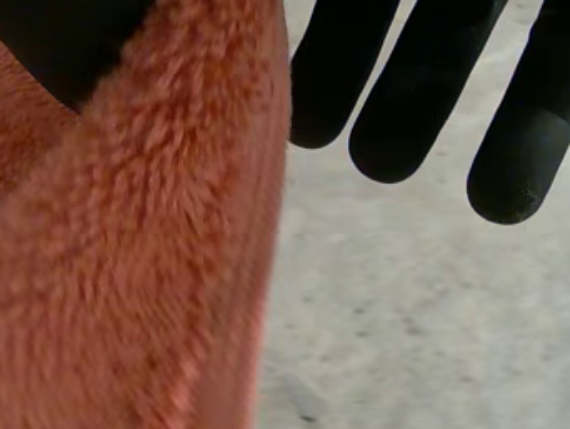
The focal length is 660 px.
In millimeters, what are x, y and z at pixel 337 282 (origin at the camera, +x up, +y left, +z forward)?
(-59, -46, 570)

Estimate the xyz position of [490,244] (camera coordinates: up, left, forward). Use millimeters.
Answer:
(-28, -195, 616)

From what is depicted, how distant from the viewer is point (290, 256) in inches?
22.63

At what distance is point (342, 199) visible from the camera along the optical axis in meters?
0.606

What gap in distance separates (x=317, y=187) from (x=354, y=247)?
0.066 meters

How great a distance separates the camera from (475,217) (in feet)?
2.051

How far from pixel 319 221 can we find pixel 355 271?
56 mm

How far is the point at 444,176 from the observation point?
640 mm

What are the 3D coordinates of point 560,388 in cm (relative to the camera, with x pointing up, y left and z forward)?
(-15.2, -24.2, 57.0)

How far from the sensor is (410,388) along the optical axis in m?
0.544

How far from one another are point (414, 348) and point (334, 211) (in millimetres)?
140

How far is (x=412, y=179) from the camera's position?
63.3cm

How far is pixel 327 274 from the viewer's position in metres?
0.571

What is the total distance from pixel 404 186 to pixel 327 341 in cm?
17.3

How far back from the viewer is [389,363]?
21.62 inches

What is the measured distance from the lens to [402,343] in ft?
1.832
